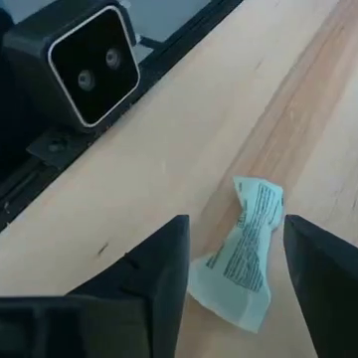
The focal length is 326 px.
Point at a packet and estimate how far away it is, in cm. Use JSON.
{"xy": [245, 252], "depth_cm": 11.4}
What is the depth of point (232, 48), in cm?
20.8
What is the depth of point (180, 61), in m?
0.20
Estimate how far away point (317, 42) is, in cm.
21.0
